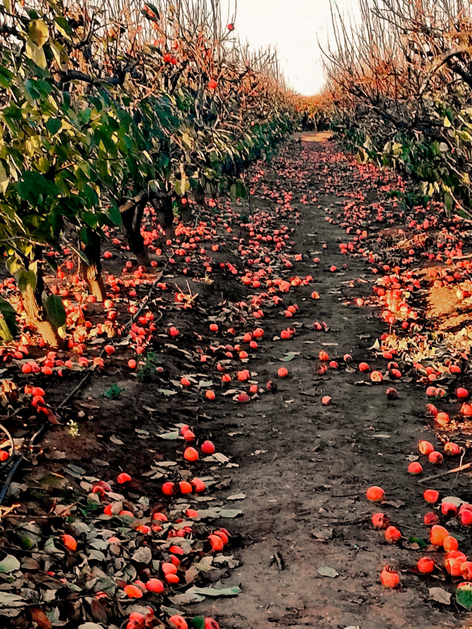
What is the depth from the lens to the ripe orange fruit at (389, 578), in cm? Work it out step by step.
Edges: (388, 565), (388, 588)
True size across the line of sight: about 11.8 cm
Apparent size = 588 - 565 = 23 px
Focal length: about 590 px
Depth = focal length * true size / apparent size = 590 * 11.8 / 23 = 302.7 cm
